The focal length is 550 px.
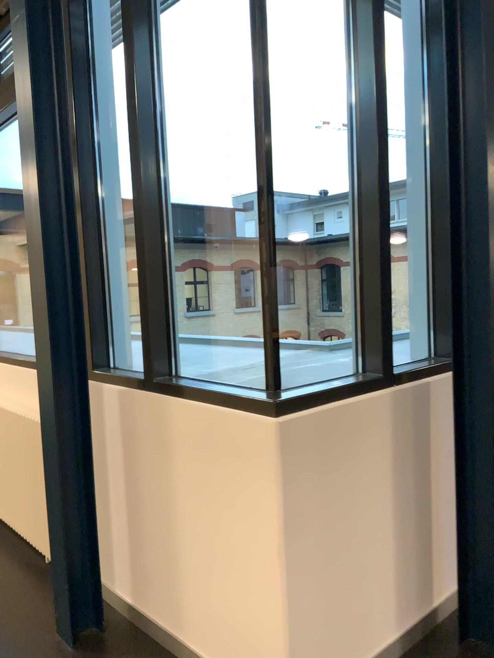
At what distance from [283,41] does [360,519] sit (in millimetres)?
3134

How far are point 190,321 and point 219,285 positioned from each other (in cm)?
20

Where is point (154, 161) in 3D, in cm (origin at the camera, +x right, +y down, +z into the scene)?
(-36, -64, 219)

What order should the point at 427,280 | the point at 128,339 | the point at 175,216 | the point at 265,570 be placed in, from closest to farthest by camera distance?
1. the point at 265,570
2. the point at 175,216
3. the point at 427,280
4. the point at 128,339

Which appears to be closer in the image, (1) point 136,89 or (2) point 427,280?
(1) point 136,89

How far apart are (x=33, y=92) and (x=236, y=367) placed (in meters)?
1.41

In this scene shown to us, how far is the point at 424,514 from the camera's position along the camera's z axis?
228cm

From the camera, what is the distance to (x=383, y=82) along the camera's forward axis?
2.06m

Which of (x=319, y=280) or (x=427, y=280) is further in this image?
(x=427, y=280)

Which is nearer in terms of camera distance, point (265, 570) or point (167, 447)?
point (265, 570)

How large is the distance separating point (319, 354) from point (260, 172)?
107 cm

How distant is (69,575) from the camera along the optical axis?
7.73ft

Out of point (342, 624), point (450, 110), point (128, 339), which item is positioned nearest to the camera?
point (342, 624)

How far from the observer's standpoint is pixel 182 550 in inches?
84.5

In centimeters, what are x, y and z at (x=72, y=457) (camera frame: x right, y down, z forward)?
(-73, 57, 230)

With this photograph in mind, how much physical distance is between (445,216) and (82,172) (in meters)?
1.62

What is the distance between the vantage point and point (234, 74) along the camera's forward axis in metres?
4.46

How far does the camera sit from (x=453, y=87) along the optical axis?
6.93ft

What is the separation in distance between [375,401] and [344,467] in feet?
0.90

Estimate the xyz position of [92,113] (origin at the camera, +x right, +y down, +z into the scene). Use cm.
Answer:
(-73, -99, 261)

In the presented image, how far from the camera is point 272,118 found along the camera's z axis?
3.91 metres

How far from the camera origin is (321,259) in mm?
2188

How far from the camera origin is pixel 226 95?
14.6ft
